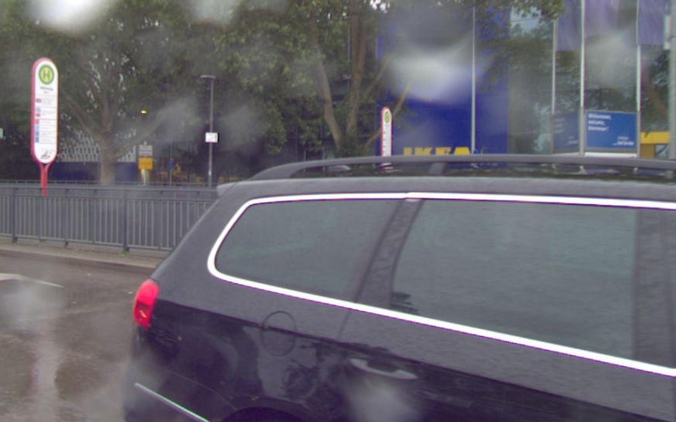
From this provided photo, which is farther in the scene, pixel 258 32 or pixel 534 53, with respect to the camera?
pixel 534 53

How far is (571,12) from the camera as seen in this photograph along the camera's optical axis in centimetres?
3486

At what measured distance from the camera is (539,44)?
128 feet

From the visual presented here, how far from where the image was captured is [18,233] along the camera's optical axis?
12.4 meters

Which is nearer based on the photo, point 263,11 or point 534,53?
point 263,11

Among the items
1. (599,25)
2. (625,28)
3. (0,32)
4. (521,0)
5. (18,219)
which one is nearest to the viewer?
(18,219)

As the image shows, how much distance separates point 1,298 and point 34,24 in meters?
30.8

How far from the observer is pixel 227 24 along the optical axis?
111ft

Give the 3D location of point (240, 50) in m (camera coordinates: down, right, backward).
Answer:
(-7.03, -4.39, -34.25)

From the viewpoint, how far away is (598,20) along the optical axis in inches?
1240

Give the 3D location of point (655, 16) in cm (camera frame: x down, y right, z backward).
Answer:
(-768, 1255, -3327)

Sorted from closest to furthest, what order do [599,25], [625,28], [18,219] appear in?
[18,219], [599,25], [625,28]

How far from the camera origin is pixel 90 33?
43.8 metres

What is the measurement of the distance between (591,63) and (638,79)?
5.99m

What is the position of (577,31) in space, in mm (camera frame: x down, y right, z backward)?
(-7467, 9909, -34536)

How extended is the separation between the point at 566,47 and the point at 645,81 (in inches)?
163

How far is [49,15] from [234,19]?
45.9 ft

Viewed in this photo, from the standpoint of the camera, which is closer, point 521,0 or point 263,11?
point 521,0

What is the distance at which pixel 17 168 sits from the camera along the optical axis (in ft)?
226

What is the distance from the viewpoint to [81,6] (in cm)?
3751

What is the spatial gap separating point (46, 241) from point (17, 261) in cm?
119

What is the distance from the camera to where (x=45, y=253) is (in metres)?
11.3

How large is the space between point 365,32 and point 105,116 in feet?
63.1
